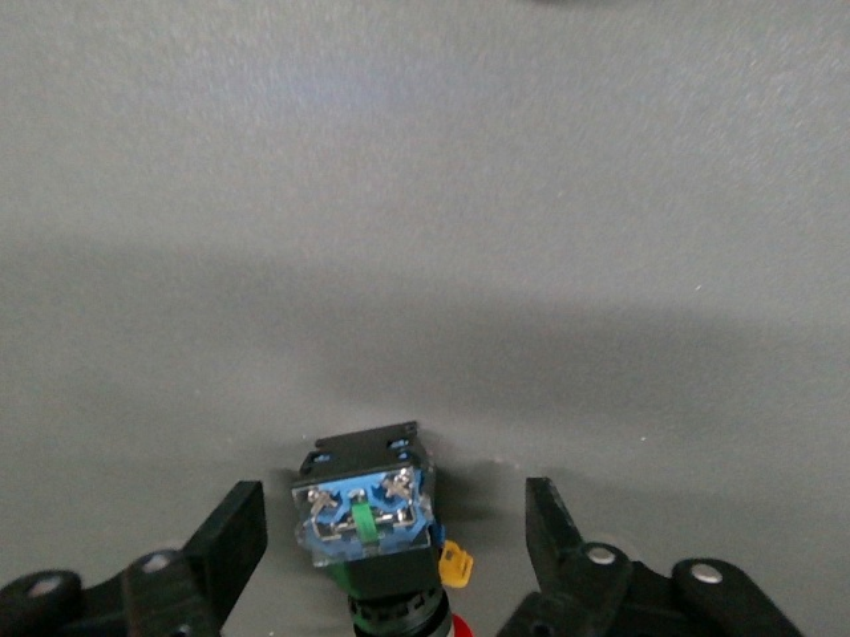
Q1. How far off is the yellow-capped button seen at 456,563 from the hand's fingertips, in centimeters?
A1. 2.9 cm.

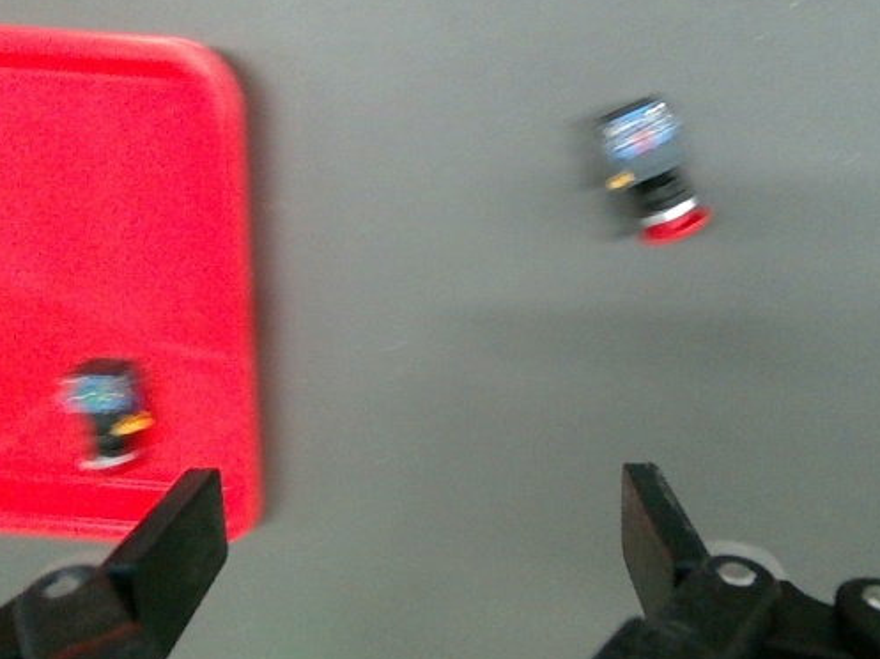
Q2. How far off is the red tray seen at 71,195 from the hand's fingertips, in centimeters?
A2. 35.3 cm.

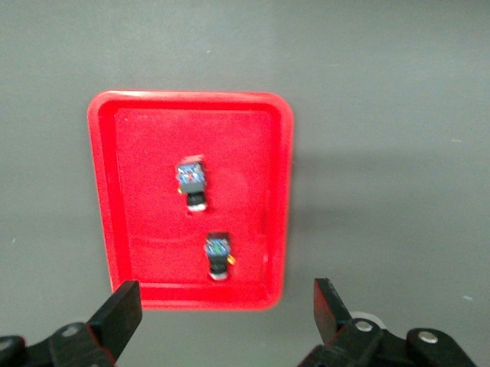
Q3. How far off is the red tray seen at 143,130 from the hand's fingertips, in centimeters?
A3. 30.5 cm.

